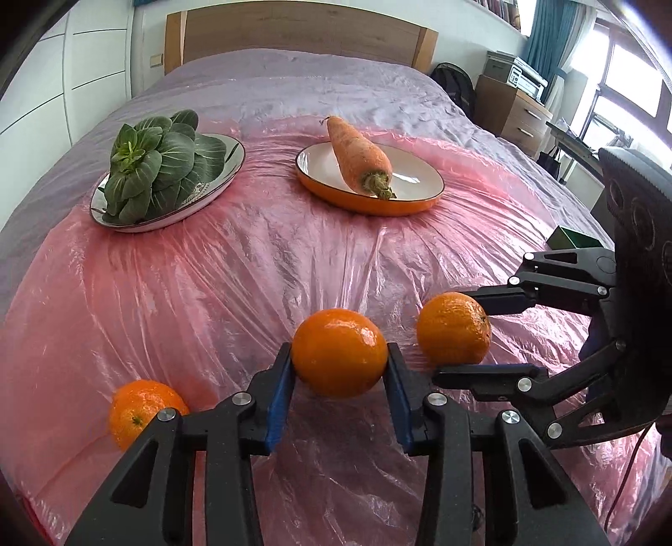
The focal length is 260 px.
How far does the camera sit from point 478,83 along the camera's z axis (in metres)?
1.215

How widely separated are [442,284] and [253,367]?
0.135m

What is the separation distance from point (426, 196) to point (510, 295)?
6.33 inches

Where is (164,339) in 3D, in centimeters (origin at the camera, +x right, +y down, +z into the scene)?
(-9.7, 3.1, 12.0)

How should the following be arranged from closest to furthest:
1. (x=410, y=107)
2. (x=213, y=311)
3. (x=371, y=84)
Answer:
(x=213, y=311), (x=410, y=107), (x=371, y=84)

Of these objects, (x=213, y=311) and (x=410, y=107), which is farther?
(x=410, y=107)

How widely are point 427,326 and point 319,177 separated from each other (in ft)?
0.608

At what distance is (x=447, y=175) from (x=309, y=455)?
357 millimetres

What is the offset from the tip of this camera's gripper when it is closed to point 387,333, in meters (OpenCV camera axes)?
(0.030, -0.006, 0.017)

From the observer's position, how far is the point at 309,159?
0.270 metres

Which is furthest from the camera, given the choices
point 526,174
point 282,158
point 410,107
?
point 410,107

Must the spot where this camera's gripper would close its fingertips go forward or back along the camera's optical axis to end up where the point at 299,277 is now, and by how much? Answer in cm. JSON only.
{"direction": "forward", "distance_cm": 3.5}

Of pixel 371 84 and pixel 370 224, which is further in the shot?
pixel 371 84

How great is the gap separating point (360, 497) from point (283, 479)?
3.7 centimetres

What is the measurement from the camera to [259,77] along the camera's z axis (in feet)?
2.199

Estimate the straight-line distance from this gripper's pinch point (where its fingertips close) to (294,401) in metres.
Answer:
0.034

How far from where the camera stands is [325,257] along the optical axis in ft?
0.595

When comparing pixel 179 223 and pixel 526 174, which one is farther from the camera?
pixel 526 174

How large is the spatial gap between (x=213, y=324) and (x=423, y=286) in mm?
137

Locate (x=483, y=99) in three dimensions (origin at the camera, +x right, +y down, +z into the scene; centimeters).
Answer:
(101.0, -127.4, 122.7)

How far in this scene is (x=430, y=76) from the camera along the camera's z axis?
1.156 meters

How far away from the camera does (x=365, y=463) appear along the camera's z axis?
10.2 cm

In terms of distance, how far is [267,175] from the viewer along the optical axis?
253 mm

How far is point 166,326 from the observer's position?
0.409ft

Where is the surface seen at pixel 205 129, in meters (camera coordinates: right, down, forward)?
(-0.199, -0.234, 0.301)

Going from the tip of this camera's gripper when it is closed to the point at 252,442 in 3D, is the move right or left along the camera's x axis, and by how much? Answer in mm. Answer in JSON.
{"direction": "left", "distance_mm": 25}

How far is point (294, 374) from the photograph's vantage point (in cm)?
10.6
